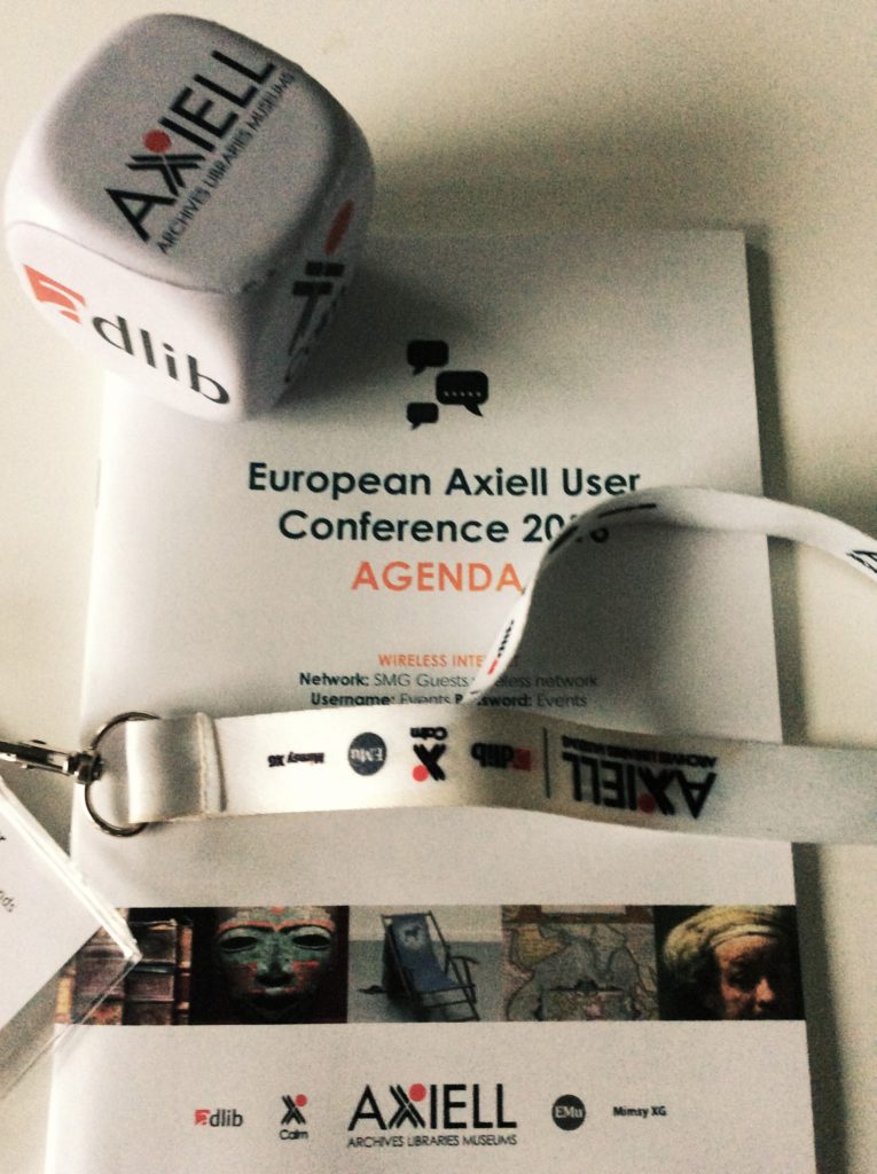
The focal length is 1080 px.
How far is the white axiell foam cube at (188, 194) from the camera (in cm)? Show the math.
Edge pixels: (286, 58), (102, 365)
Actual size ≈ 7.2 cm
Size in the image = √((286 - 102)² + (365 - 58)²) = 358 px
Distance = focal length × actual size / size in the image = 1080 × 7.2 / 358 = 21.7 cm
